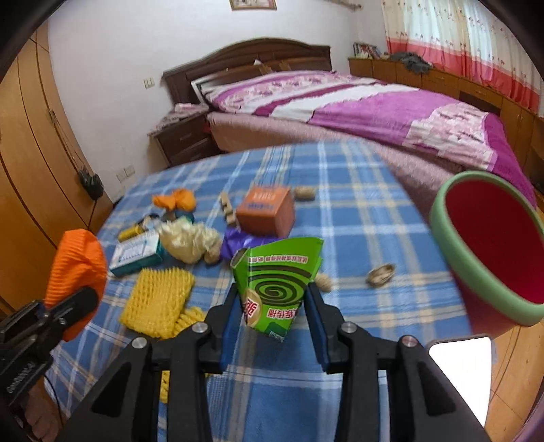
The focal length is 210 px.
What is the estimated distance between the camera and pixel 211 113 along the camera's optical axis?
139.5cm

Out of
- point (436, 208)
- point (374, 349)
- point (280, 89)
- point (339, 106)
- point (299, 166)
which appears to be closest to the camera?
point (374, 349)

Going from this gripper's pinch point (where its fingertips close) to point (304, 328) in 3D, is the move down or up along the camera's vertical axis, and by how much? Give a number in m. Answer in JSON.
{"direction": "down", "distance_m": 0.038}

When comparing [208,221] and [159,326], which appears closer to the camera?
[159,326]

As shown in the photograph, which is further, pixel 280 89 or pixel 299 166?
pixel 280 89

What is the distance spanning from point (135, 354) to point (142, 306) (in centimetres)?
15.5

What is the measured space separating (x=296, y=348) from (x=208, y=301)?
9.6 cm

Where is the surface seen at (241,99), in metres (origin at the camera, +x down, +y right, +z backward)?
(-1.021, -0.235, -1.302)

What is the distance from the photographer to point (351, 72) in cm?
227.5

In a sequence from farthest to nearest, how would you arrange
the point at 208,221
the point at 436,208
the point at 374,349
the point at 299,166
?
the point at 299,166
the point at 208,221
the point at 436,208
the point at 374,349

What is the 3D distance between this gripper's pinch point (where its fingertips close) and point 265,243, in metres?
0.077

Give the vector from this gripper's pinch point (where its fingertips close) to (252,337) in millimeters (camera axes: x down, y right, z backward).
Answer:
(47, -18, -29)

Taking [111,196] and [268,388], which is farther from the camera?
[111,196]

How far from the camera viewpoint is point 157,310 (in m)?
0.168

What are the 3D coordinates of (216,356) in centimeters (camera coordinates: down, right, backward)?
(4.5, -2.1, -6.7)

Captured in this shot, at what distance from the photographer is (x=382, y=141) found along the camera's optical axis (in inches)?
21.78

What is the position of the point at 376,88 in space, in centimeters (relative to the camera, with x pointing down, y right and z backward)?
(-113.1, 79.9, -115.3)

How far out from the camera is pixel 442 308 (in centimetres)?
13.3

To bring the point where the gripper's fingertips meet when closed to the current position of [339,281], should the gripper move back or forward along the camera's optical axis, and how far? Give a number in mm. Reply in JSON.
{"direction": "forward", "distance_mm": 50}

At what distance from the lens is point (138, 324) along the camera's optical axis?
0.159m

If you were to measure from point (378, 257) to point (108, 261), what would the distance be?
382 mm

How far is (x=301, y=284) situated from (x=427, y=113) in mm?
1032

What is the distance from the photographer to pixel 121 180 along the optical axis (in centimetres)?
146.3

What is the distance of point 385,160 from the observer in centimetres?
52.7

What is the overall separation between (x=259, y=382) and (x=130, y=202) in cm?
44.2

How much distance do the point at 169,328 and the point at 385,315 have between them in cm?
18.5

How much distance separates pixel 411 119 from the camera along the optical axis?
48.7 centimetres
